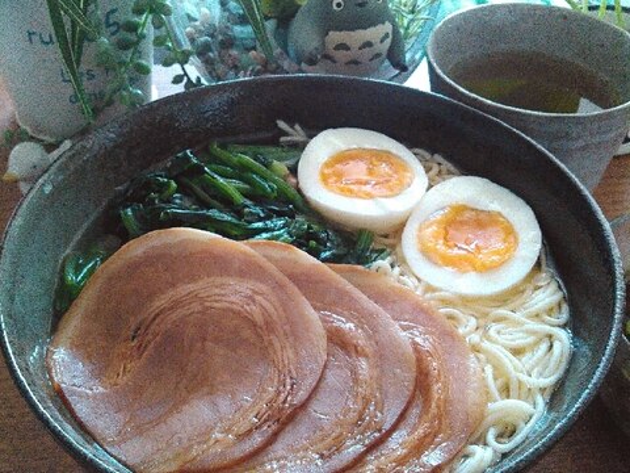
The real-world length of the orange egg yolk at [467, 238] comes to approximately 35 mm.
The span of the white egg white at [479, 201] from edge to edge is 41 mm.
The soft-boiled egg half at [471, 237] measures 41 mm across.
